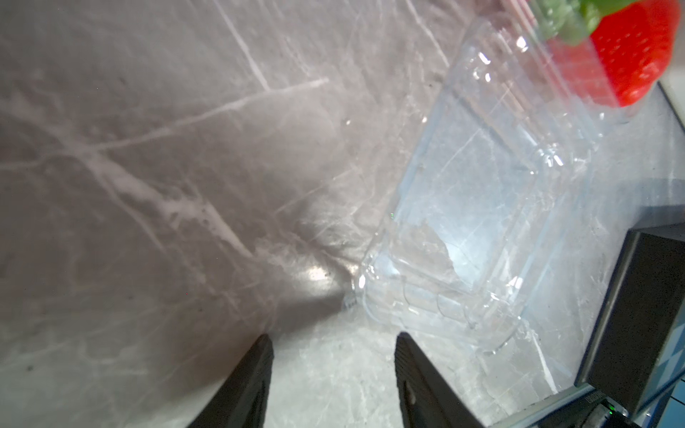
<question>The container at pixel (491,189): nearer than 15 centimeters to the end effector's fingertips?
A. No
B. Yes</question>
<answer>B</answer>
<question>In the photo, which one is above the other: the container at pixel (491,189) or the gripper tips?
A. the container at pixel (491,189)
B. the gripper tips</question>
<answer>A</answer>
